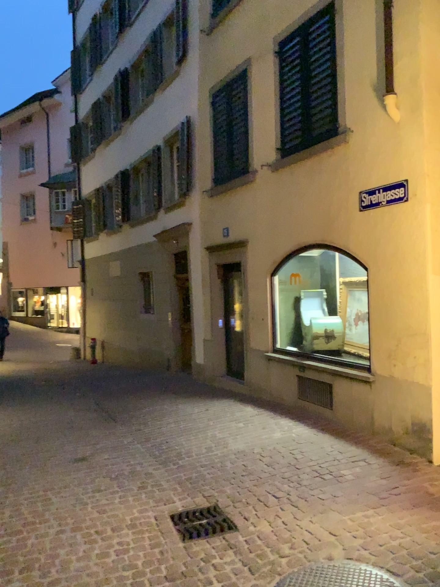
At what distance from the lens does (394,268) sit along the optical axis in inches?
185

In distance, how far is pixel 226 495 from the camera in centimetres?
381

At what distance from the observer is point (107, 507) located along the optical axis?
368cm

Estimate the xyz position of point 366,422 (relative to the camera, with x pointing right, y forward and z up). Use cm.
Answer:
(150, 493, -137)

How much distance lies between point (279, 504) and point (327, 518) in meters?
0.40

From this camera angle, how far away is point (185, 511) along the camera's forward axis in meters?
3.57

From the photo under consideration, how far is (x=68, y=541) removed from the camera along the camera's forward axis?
3.16 meters

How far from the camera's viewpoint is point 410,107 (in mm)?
4508

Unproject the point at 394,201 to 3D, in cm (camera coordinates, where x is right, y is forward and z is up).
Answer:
(168, 465, 82)

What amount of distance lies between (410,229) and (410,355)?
1192 millimetres

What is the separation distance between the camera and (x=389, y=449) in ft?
15.2

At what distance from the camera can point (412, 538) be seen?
2961mm

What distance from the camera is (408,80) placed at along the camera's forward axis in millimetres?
4512

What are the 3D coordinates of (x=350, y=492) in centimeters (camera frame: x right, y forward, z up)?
(100, 369, -157)
